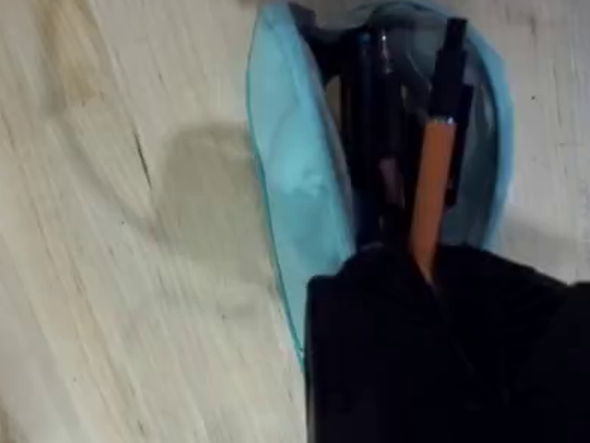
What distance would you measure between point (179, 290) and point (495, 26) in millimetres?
221

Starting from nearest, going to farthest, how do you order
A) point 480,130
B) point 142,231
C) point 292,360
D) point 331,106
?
point 480,130 → point 331,106 → point 142,231 → point 292,360

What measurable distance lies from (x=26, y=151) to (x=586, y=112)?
0.296 metres

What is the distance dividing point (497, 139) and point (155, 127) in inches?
6.76

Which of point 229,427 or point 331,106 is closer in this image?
point 331,106

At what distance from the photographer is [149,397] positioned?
34.4 cm

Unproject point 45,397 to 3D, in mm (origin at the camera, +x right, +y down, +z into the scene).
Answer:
(-156, 110, 346)

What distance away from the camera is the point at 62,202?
30.4 cm

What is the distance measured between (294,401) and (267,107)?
200 mm

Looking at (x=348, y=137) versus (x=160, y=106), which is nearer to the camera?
(x=348, y=137)

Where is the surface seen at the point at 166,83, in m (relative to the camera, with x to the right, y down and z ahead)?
(-0.066, -0.071, 0.282)

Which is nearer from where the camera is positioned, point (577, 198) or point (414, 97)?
point (414, 97)

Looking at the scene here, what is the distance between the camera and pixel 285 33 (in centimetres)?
21.0

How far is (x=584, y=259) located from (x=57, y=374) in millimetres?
319

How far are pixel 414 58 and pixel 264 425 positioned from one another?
242 millimetres

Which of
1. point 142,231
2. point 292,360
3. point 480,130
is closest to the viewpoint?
point 480,130

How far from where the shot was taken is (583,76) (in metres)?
0.276

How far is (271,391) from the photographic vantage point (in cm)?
34.1

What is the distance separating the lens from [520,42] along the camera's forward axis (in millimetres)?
272

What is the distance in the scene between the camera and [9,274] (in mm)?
319

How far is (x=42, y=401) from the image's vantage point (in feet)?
1.139

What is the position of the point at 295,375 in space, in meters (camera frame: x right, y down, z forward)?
(0.000, 0.094, 0.337)

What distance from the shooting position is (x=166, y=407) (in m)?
0.346
